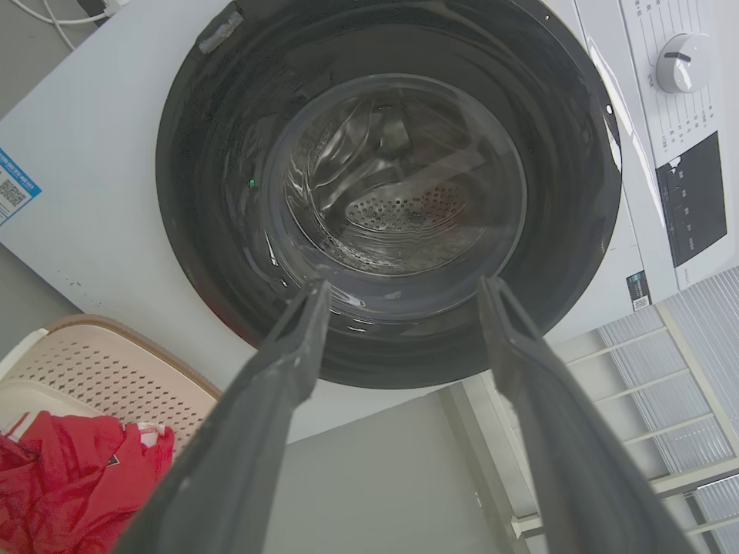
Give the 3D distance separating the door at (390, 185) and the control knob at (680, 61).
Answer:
0.336 meters.
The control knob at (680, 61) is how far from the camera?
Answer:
0.332 meters.
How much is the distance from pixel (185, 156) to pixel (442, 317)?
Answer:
0.354 meters.
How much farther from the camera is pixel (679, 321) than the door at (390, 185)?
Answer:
1.184 meters.
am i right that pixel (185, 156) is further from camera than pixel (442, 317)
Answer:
Nope.
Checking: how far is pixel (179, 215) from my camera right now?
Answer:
0.430 meters.
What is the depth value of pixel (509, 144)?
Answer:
0.393 meters.
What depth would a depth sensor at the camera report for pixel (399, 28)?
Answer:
0.327 meters.
